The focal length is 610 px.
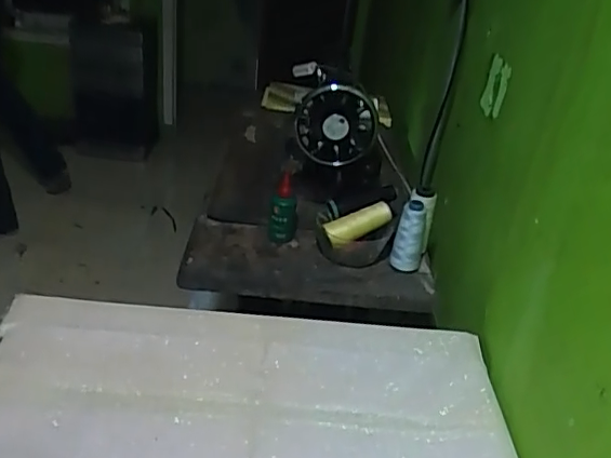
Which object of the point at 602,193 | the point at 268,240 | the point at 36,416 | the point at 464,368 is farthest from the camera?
the point at 268,240

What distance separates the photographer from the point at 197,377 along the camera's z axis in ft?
2.338

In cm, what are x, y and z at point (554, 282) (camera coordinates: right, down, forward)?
(25.8, 5.6, 63.3)

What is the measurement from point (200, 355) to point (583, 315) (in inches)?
16.82

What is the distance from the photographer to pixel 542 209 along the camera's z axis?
26.63 inches

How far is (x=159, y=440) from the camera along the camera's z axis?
2.069 feet

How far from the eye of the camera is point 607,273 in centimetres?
53.6

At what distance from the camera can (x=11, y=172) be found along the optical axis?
7.263 ft

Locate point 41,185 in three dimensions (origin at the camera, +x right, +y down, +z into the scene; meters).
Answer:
(-1.008, -0.167, 2.332)

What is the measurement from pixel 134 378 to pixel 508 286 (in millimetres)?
454

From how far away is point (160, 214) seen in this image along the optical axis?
7.995ft

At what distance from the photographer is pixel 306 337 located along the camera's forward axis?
0.783 m

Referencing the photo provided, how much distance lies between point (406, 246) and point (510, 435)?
12.77 inches

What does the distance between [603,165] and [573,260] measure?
104mm

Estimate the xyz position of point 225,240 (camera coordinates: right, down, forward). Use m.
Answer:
(-0.127, 0.018, 0.971)

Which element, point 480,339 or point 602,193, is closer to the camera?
point 602,193

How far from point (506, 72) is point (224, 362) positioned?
52.1 cm

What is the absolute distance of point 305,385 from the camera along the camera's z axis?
726 millimetres

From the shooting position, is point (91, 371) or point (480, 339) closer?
point (91, 371)

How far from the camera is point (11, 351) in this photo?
2.321 feet

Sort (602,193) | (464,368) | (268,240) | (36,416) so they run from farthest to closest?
(268,240) → (464,368) → (36,416) → (602,193)

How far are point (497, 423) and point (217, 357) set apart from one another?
0.332 m
